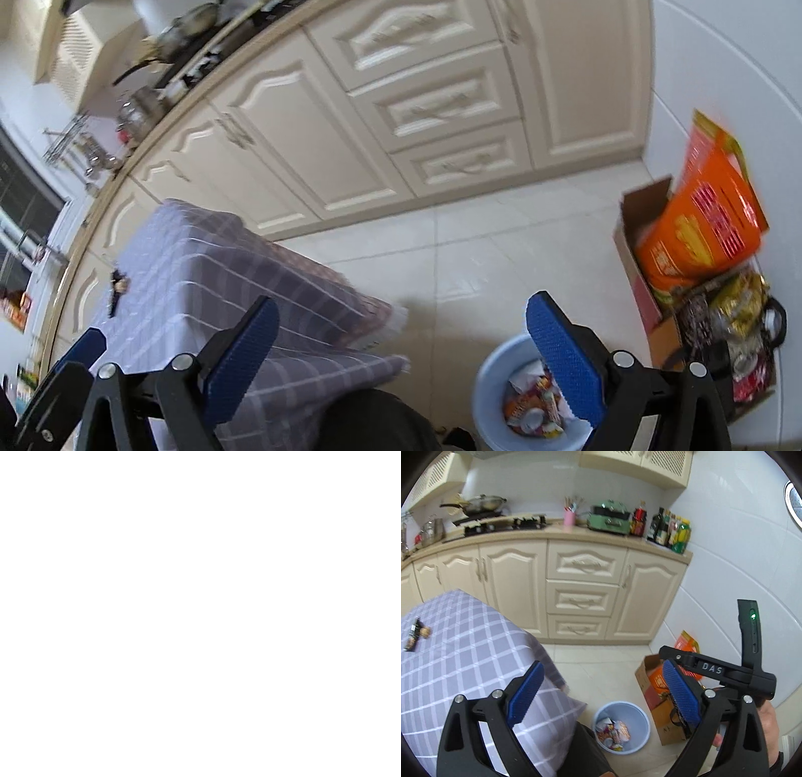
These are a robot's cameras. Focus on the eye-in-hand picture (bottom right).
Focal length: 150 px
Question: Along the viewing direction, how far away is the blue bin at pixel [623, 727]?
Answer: 652 millimeters.

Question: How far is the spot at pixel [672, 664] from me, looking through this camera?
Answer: 99 millimeters.

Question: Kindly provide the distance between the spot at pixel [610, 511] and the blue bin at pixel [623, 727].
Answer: 1132 millimeters.

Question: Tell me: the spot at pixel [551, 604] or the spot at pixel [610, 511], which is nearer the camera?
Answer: The spot at pixel [610, 511].

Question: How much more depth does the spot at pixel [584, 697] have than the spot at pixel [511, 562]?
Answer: 177 millimeters.

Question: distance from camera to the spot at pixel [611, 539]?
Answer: 679 millimeters.

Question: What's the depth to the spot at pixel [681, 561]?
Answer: 788 millimeters.

